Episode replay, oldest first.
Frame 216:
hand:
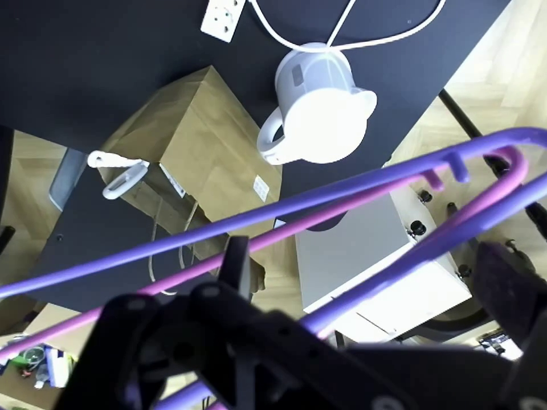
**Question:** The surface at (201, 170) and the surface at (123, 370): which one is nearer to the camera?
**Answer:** The surface at (123, 370)

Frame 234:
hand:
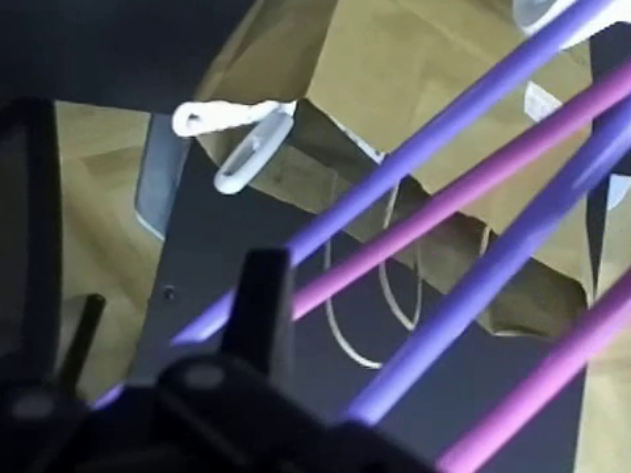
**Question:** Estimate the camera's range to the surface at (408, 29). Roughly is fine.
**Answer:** 660mm

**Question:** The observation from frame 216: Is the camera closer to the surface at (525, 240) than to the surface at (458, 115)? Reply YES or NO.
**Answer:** NO

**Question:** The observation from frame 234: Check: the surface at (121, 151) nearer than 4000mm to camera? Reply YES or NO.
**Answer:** YES

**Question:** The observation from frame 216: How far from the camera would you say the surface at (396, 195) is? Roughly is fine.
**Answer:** 1541mm

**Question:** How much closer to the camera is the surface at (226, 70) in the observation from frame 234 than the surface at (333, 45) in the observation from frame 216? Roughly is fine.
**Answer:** 100mm

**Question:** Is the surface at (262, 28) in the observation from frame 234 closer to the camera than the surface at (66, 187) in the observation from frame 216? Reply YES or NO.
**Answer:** YES

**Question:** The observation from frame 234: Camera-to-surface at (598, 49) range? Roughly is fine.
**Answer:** 829mm

